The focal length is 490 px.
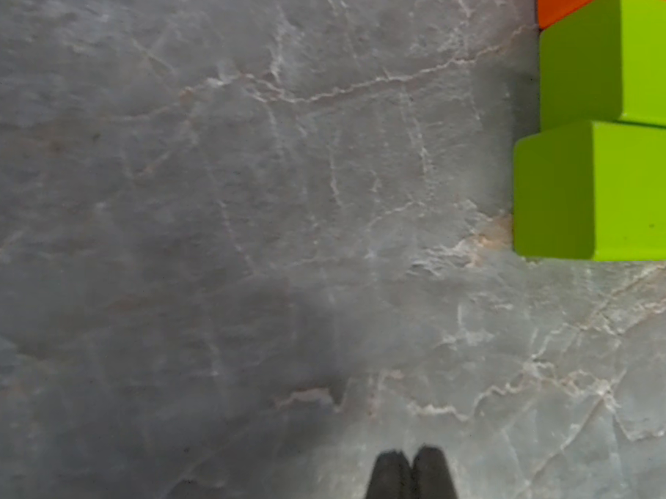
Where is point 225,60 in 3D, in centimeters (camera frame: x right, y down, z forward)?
(-2.3, -3.9, 10.9)

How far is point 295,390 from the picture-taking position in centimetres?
11.5

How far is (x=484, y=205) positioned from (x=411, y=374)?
0.147ft

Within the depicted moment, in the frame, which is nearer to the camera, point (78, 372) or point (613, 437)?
point (78, 372)

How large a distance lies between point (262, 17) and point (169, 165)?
1.48 inches

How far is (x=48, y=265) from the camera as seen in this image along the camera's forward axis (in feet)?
0.336

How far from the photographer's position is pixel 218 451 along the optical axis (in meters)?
0.111

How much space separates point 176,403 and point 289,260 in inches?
1.38

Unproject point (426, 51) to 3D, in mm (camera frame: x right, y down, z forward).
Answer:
(24, -48, 121)

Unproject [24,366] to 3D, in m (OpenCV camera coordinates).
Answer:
(-0.056, 0.020, 0.102)

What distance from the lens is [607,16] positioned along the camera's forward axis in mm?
107

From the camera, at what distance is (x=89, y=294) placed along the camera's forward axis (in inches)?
4.10

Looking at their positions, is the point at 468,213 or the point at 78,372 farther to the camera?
the point at 468,213

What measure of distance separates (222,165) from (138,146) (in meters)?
0.017

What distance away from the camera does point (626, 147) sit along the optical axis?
10.4cm

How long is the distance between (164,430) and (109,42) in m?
0.074

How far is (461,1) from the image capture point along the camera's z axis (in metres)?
0.124

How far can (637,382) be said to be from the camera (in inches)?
5.60

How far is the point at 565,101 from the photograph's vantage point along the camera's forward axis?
12.1cm

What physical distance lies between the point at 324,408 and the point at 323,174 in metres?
0.050
